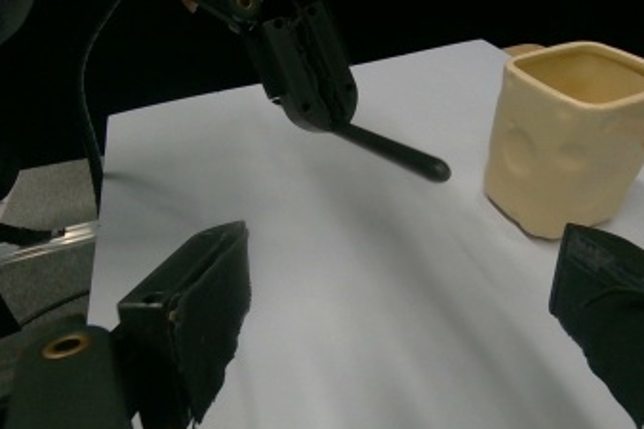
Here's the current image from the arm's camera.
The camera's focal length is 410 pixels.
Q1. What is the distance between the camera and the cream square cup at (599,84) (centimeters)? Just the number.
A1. 29.3

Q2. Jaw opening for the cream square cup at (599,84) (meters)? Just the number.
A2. 0.103

